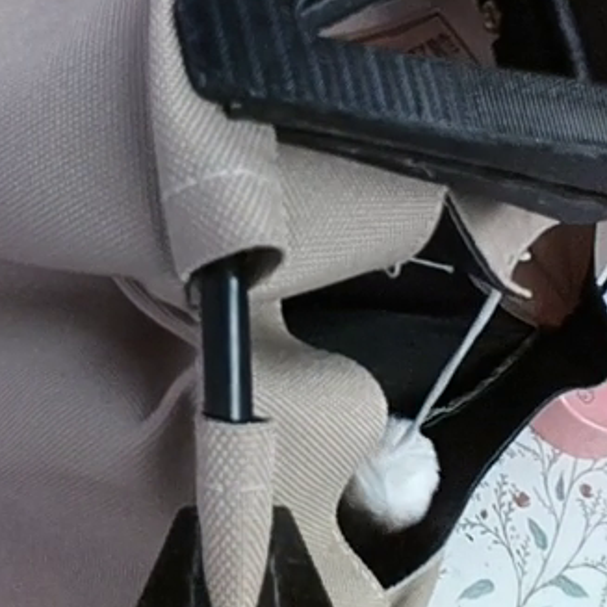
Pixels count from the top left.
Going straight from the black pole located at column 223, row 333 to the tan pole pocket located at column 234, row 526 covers 2 cm.
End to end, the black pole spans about 2 cm.
